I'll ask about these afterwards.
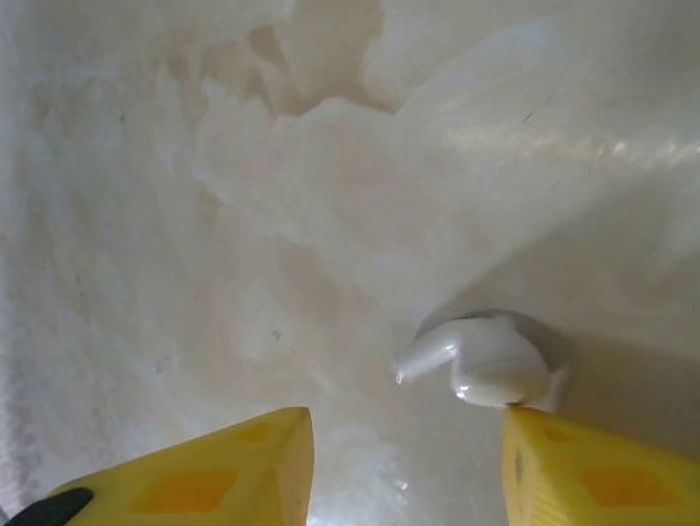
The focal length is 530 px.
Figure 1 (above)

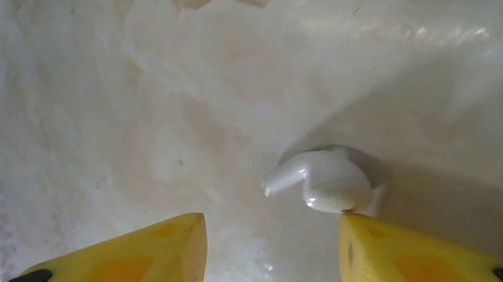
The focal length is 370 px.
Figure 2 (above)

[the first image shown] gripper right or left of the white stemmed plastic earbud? left
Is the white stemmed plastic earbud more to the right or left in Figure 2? right
